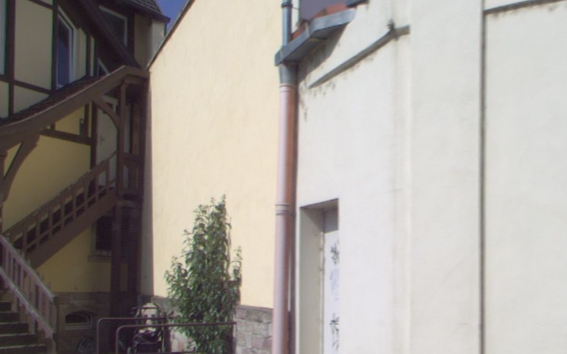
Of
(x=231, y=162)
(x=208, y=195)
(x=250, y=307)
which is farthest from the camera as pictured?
(x=208, y=195)

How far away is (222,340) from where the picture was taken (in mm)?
7951

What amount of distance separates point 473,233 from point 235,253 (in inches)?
188

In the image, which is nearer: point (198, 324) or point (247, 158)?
point (198, 324)

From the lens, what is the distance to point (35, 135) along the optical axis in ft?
43.4

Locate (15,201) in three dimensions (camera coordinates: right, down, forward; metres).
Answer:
(-5.62, 0.55, 14.11)

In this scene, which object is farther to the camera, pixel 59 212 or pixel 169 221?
pixel 59 212

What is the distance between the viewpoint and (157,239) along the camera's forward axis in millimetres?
13686

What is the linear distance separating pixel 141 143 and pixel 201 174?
240 inches

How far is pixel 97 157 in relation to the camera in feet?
51.3

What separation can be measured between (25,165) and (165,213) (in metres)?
3.48

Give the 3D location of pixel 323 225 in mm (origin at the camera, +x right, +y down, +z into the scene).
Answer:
(434, 506, 6724)

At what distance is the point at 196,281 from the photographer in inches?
354

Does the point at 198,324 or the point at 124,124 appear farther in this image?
the point at 124,124

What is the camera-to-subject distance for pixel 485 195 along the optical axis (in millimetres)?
4444

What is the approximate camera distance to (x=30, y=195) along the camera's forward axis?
14365 millimetres

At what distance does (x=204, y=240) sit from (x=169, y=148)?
419cm

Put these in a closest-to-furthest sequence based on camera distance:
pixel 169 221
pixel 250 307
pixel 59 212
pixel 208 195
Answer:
pixel 250 307, pixel 208 195, pixel 169 221, pixel 59 212

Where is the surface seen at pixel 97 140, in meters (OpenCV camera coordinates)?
(-4.32, -0.77, 15.64)

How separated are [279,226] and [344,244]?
1.11 m

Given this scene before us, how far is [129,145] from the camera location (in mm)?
16363

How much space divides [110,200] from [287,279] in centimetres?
886

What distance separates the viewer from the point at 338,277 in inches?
250
